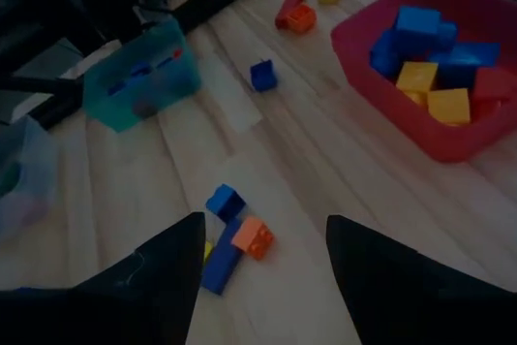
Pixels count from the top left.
In this wrist-cam shot, is the red bin @ <494, 19> right of the fingers?
A) No
B) Yes
B)
fingertips to the red bin @ <494, 19>, forward component along the gripper's axis only?
A) 426 millimetres
B) 807 millimetres
C) 225 millimetres
C)
What's the vertical misalignment between the gripper heading and the red bin @ <494, 19>, seen in the wrist cam?
A) up: 86 millimetres
B) down: 86 millimetres
A)
